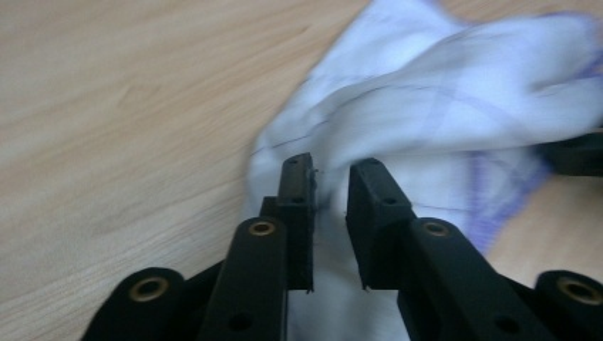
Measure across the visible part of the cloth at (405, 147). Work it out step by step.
True size ≈ 12.0 cm
Edge pixels: (315, 67), (498, 229)
Size in pixels = √((498 - 315)² + (229 - 67)²) = 244 px
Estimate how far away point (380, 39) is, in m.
0.17
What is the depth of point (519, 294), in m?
0.06
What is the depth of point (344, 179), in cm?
10.2
